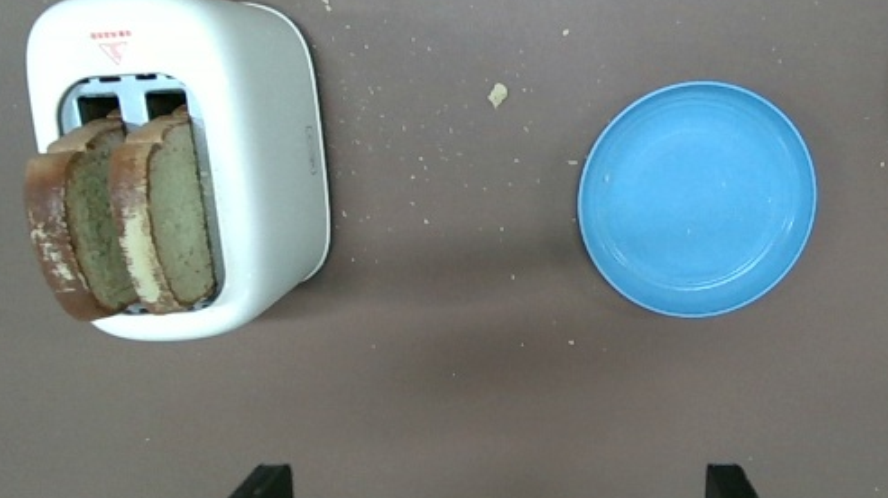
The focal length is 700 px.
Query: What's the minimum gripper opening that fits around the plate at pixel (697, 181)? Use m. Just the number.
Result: 0.199
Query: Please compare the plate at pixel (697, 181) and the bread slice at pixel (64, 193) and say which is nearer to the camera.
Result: bread slice
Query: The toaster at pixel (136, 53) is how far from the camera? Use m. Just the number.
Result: 0.414
